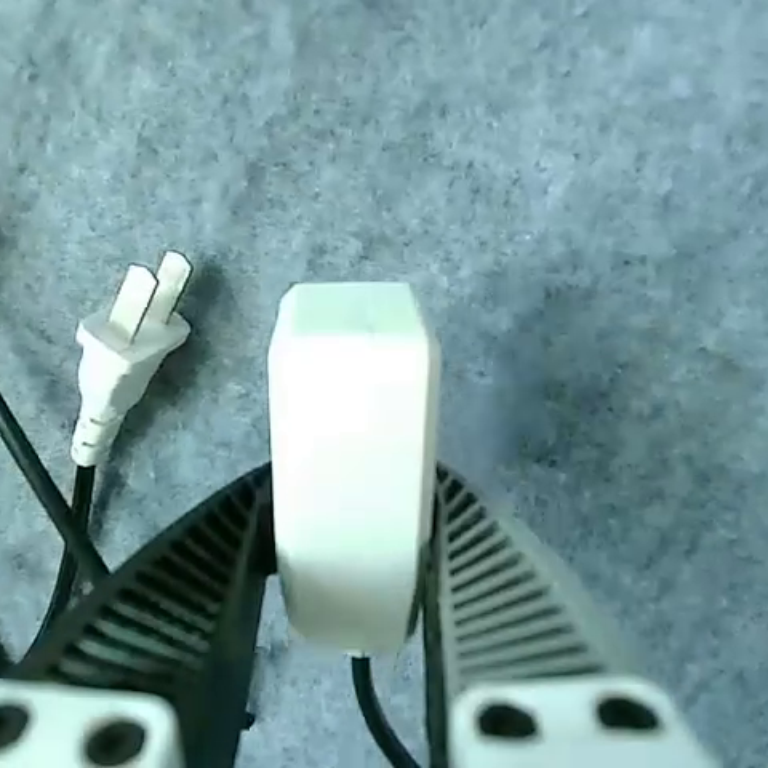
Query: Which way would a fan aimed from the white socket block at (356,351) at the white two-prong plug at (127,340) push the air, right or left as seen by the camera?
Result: Left.
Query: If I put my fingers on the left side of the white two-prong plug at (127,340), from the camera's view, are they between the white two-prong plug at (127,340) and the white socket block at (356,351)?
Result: No.
